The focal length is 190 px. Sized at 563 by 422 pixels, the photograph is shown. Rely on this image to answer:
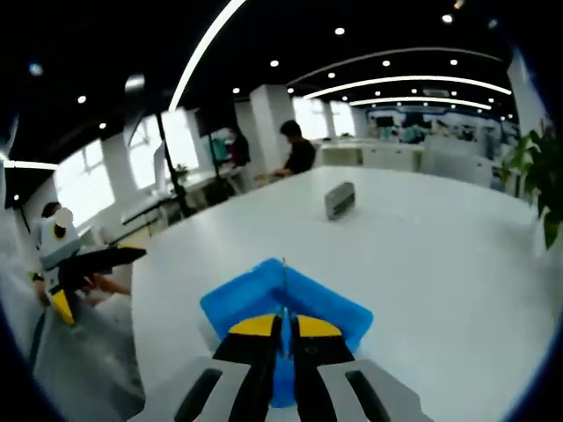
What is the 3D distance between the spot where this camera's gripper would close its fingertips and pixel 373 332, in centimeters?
13.1

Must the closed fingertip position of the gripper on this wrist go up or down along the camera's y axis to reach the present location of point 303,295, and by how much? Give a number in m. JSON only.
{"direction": "down", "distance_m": 0.030}

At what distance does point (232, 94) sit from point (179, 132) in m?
1.58

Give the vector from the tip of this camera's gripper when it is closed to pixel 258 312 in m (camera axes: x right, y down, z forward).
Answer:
(-0.039, 0.060, 0.110)

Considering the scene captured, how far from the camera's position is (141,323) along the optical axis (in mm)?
221

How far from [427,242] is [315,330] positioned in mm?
344

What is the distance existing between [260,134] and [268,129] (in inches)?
12.45

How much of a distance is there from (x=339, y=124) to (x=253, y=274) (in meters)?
6.55

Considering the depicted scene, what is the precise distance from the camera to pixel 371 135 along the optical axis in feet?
14.60

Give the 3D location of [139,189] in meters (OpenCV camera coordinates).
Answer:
(-3.052, -0.730, 3.024)

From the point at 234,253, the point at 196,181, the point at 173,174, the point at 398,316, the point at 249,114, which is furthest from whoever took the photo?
the point at 249,114

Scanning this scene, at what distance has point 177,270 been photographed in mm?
369

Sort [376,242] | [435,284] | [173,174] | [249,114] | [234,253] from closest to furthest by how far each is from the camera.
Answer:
[435,284], [376,242], [234,253], [173,174], [249,114]

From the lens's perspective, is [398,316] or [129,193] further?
[129,193]

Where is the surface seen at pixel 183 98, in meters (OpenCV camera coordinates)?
(-2.233, -2.783, 3.002)

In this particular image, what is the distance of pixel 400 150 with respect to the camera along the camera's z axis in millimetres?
1949

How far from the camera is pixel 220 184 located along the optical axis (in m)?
1.92

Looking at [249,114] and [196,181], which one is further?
[249,114]

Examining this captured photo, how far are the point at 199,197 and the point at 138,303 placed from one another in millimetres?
2527

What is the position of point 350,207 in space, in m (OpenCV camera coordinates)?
(0.183, -0.047, 0.489)

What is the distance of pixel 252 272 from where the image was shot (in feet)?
0.81

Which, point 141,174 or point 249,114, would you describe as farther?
point 249,114

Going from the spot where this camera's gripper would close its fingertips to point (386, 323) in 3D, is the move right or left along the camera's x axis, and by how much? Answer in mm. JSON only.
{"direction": "right", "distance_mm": 122}

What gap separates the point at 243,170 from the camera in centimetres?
232.4

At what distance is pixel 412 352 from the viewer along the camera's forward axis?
0.13 metres

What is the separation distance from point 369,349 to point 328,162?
10.464 ft

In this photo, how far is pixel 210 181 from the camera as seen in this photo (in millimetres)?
2011
